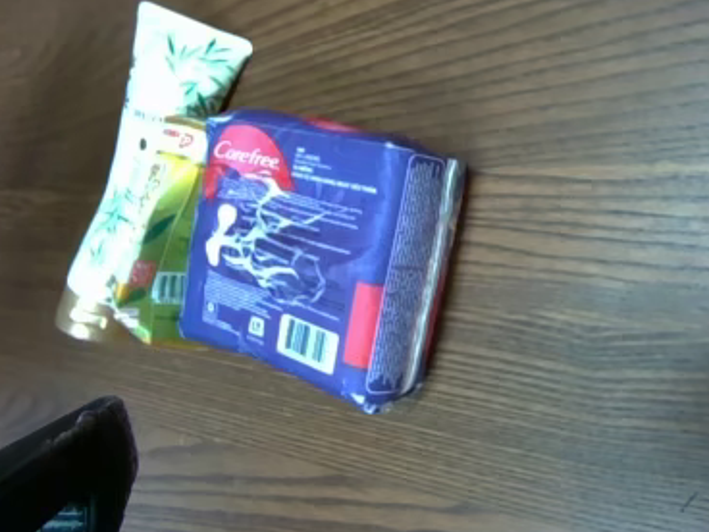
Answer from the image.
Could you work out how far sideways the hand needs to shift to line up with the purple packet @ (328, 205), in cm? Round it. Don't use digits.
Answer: Left by five centimetres.
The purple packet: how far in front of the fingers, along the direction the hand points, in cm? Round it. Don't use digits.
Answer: Nineteen centimetres.
